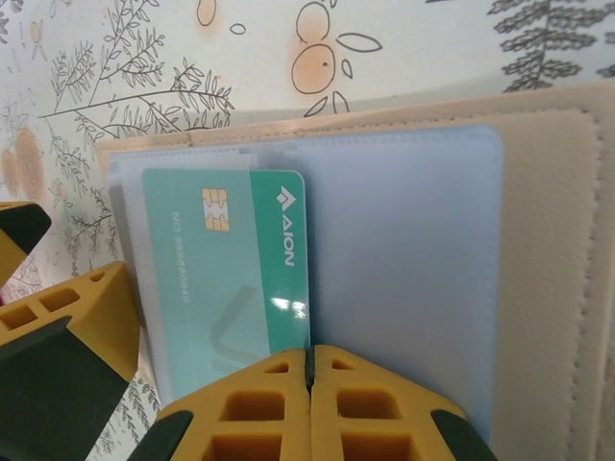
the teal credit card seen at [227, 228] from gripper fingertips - 0.044 m.
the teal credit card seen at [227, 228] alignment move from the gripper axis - Left 0.024 m; up 0.025 m.
